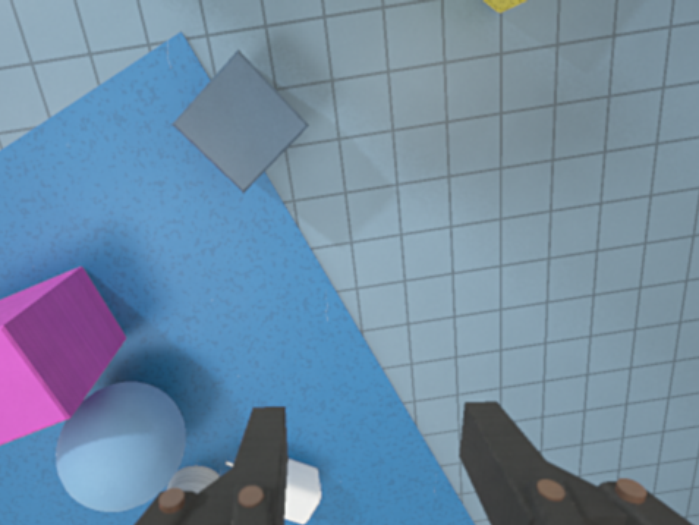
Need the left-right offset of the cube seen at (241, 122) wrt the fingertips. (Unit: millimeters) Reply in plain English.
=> The left/right displacement of the cube seen at (241, 122) relative to the tool tip is 46 millimeters left.
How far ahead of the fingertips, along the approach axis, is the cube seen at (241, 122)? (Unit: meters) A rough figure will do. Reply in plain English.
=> Moving straight along its axis, the tool tip reaches the level of the cube seen at (241, 122) after 0.10 meters.
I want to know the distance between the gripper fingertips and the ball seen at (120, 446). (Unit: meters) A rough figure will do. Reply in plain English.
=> The distance separating the ball seen at (120, 446) from the fingertips is 0.15 meters.
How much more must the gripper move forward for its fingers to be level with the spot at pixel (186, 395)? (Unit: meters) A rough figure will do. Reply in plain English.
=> The along-axis distance from the fingertips to the spot at pixel (186, 395) works out to 0.14 meters.
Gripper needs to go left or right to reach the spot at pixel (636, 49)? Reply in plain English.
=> For alignment with the spot at pixel (636, 49), the direction of travel is right.
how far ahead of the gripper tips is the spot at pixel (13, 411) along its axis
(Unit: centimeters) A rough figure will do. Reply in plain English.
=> Along where the gripper points, the separation between its tips and the spot at pixel (13, 411) is 6 centimeters.
